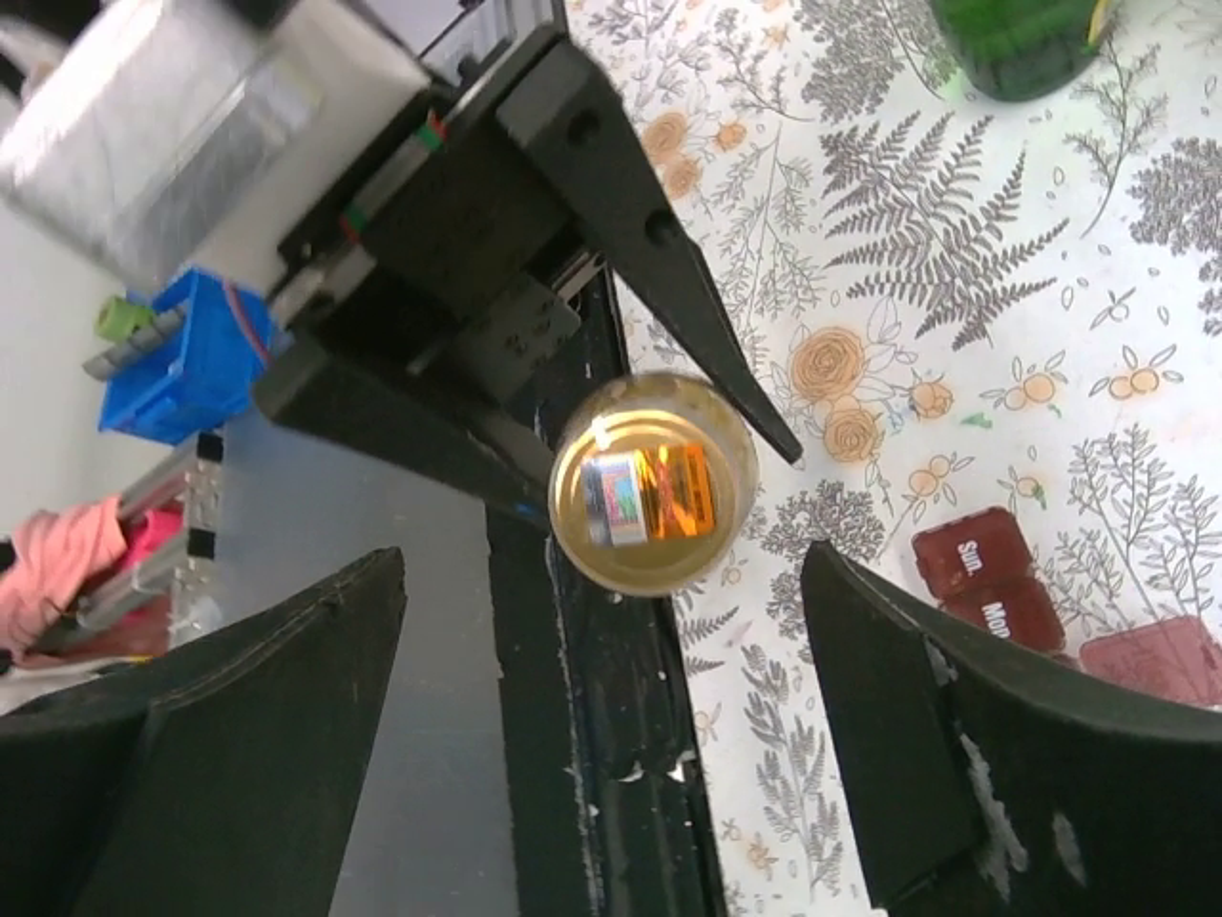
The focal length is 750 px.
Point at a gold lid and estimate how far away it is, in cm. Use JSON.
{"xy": [659, 564], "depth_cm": 15.3}
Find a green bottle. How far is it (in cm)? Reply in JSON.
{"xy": [1020, 48], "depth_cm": 32.4}
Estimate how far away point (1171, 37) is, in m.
0.317
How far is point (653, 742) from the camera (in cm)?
38.5
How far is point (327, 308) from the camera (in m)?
0.170
